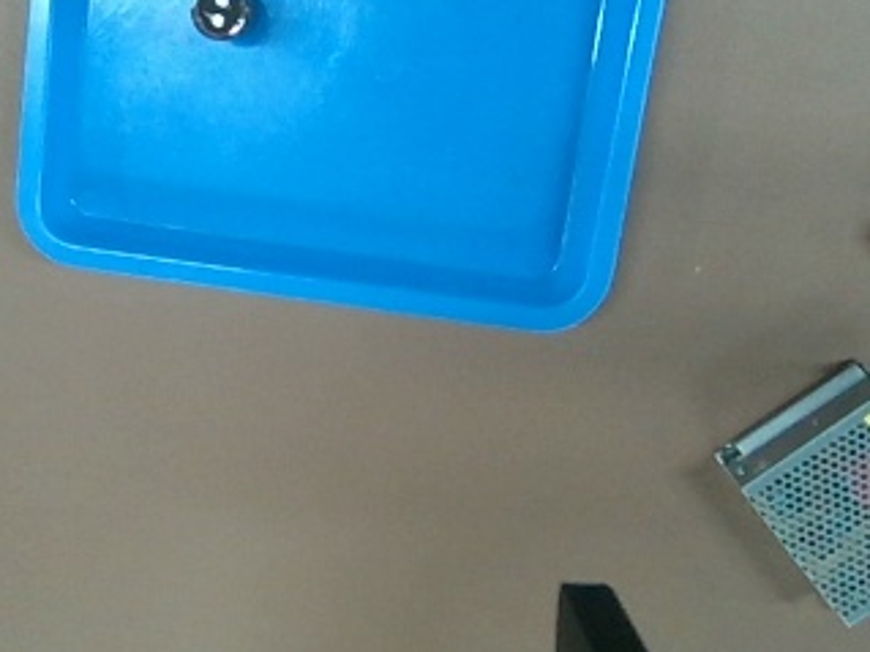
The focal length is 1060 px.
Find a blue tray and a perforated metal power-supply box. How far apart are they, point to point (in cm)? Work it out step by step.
Blue tray: pixel (407, 143), depth ~ 60.1 cm
Perforated metal power-supply box: pixel (844, 476), depth ~ 58.8 cm
Offset across the image ~ 30.7 cm
Depth offset = 60.1 - 58.8 = 1.3 cm
Distance = sqrt(offset across the image**2 + depth offset**2) = sqrt(30.7**2 + 1.3**2) = 30.7 cm
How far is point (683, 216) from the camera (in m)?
0.602
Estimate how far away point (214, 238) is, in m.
0.614
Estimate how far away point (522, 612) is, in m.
0.655
